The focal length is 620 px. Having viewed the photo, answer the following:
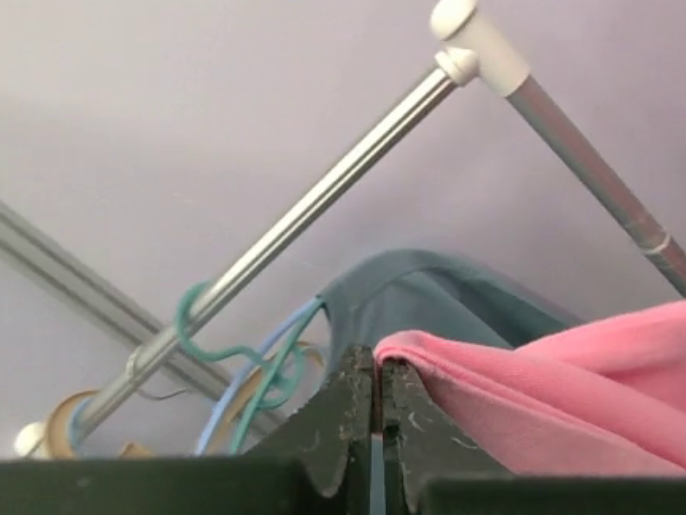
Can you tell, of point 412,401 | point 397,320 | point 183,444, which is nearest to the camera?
point 412,401

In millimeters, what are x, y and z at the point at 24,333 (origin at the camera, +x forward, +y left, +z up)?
(606, 301, -72)

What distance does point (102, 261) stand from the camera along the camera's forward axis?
0.666 meters

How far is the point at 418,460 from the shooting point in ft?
0.242

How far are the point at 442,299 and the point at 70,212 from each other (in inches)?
14.89

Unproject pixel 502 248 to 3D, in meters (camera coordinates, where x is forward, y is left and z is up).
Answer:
(0.635, -0.167, 0.009)

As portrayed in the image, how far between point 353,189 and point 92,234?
0.271 metres

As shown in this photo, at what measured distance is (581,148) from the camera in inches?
14.81

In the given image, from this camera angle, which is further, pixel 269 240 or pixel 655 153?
pixel 655 153

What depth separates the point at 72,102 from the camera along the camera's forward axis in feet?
1.899

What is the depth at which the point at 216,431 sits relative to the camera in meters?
0.514

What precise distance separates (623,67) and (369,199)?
0.262 m

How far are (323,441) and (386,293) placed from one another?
1.557 feet

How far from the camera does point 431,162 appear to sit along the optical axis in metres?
0.590

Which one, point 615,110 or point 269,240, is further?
point 615,110

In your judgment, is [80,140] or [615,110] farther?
[80,140]

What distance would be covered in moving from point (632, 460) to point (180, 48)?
0.489m

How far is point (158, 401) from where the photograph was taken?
2.127 ft

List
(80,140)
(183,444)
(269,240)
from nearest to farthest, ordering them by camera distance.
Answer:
(269,240) < (80,140) < (183,444)

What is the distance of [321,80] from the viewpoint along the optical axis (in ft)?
1.828

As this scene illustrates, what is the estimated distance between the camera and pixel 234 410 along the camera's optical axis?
567 millimetres

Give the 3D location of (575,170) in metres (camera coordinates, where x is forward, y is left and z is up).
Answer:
(0.386, -0.149, 0.055)

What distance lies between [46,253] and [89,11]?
0.245 m
